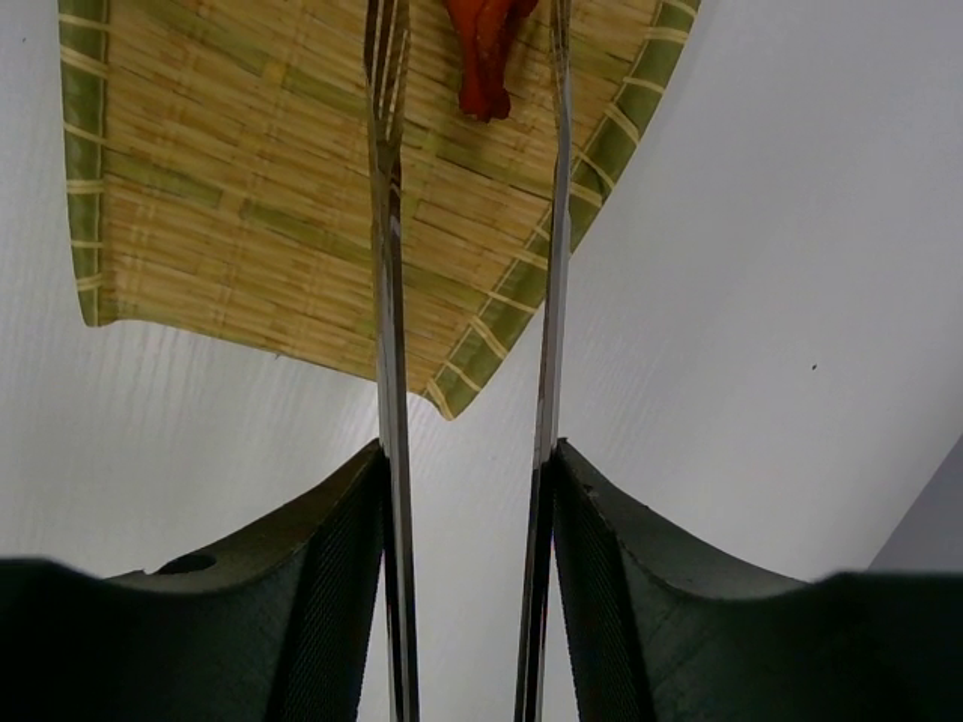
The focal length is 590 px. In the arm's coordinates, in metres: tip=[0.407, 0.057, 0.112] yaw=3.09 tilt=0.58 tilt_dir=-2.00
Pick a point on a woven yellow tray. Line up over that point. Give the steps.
Woven yellow tray: pixel (218, 196)
Going straight down, the gripper lands at: (424, 361)
Offset right in the picture ≈ -0.062 m
Offset up in the picture ≈ 0.057 m
Picture right, in the arm's axes = (cos(yaw), sin(yaw)) = (cos(3.09), sin(3.09)) = (-0.999, 0.052)
Picture up, in the arm's axes = (-sin(yaw), cos(yaw)) = (-0.052, -0.999)
Move = offset right · picture right + offset up · picture up = -0.062 · (-0.999, 0.052) + 0.057 · (-0.052, -0.999) = (0.059, -0.060) m
Target = tip + move = (0.407, 0.057) + (0.059, -0.060) = (0.466, -0.003) m
Distance to move = √(0.059² + (-0.060)²) = 0.084 m
Lined up before the move (within 0.02 m)? 0.084 ≥ 0.02, so no
